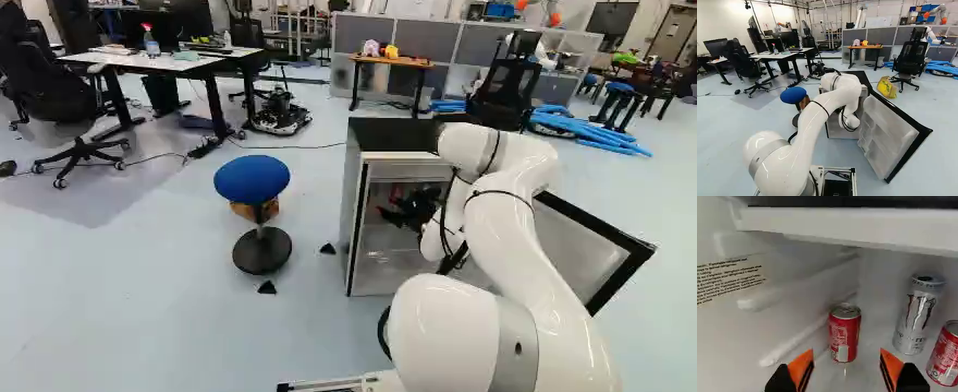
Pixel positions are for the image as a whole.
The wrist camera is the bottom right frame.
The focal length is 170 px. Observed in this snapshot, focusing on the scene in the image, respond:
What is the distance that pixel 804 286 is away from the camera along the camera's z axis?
0.251 metres

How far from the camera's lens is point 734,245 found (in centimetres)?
16.8

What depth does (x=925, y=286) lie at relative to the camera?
26.5cm

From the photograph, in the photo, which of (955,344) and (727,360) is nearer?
(727,360)

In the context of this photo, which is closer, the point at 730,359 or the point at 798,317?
the point at 730,359

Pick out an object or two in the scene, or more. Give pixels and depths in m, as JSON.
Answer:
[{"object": "tall silver can", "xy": [918, 315], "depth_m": 0.278}, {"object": "white ledge", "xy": [895, 240], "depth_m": 0.096}, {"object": "small red can", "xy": [845, 333], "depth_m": 0.276}]

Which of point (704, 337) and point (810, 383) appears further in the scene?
point (810, 383)

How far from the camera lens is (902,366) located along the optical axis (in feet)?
0.455

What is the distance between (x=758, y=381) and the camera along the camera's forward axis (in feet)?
0.696

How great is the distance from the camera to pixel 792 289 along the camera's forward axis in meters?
0.235

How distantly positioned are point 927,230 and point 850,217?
0.043 metres

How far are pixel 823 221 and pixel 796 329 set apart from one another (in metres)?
0.175

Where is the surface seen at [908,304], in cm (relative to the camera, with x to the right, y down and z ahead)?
(14.3, 1.8, 28.9)

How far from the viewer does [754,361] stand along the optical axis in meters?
0.203

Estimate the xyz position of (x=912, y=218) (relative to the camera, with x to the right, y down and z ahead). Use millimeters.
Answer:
(42, -36, 87)

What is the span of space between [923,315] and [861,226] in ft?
0.774

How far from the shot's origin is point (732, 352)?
0.181 m
